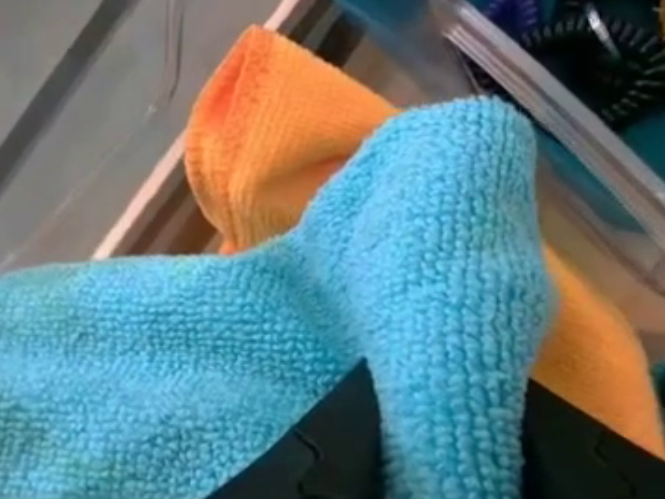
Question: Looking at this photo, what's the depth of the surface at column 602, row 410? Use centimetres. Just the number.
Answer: 9

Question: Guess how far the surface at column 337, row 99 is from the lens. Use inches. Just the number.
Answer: 5

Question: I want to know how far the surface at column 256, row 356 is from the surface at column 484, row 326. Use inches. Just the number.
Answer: 2

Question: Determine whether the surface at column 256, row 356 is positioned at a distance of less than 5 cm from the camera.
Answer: No.

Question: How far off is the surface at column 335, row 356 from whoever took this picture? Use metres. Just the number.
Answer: 0.11

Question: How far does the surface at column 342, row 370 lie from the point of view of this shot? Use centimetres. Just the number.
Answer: 11

